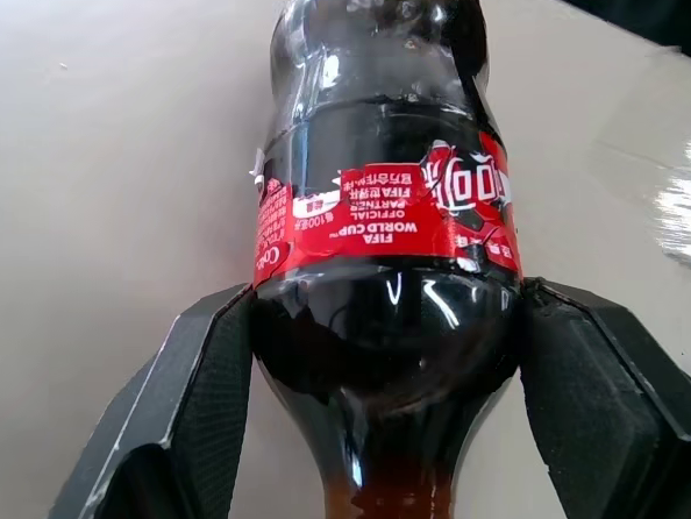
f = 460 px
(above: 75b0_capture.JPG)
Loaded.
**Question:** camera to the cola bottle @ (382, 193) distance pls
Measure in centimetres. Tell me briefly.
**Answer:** 8.6 centimetres.

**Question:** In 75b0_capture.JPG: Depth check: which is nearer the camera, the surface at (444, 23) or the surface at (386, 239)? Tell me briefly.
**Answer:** The surface at (386, 239).

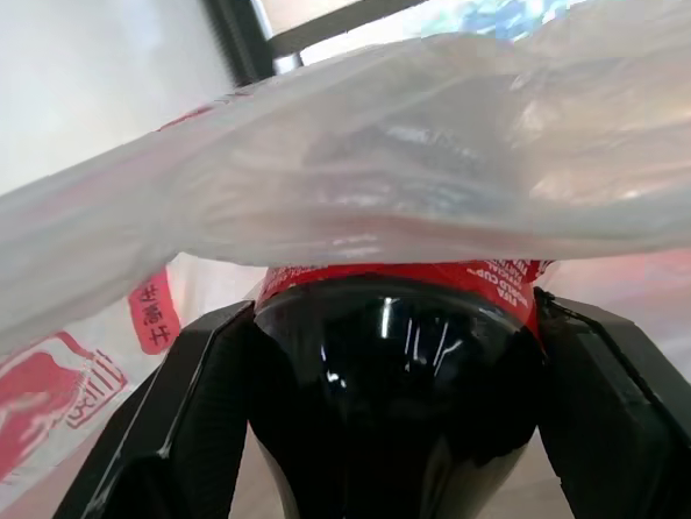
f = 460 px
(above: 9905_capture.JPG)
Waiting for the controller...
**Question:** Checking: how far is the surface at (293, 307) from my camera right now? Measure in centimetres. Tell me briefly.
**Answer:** Roughly 7.9 centimetres from the viewpoint.

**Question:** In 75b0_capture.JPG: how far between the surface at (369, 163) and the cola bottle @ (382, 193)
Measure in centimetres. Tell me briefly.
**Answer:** My estimate is 0.7 centimetres.

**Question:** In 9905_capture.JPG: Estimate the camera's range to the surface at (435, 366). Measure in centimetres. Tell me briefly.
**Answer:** 7.3 centimetres or so.

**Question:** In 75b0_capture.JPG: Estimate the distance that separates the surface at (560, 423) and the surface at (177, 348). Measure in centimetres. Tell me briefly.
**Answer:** Just about 6.3 centimetres.

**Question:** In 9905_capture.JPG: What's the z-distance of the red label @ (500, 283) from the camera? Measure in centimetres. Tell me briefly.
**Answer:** 8.3 centimetres from the camera.

